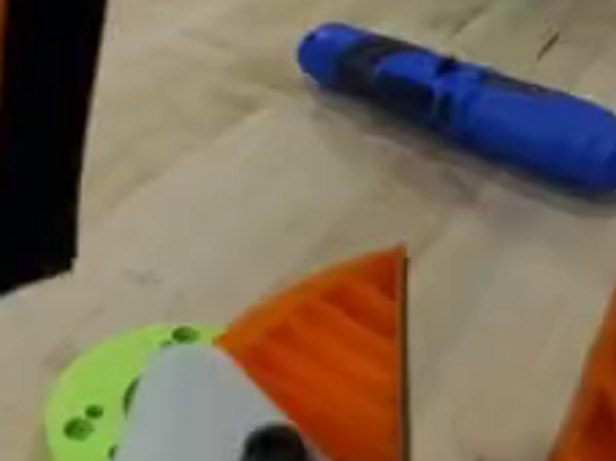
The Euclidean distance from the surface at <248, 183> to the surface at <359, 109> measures 10.5 centimeters.
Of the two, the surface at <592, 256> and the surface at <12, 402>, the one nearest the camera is the surface at <12, 402>.
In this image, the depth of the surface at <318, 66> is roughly 57.3 centimeters.
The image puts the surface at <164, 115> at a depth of 55.1 centimeters.
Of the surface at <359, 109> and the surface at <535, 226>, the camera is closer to the surface at <535, 226>.
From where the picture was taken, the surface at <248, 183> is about 50.3 centimeters away.
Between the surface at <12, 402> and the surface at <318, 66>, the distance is 27.8 centimeters.
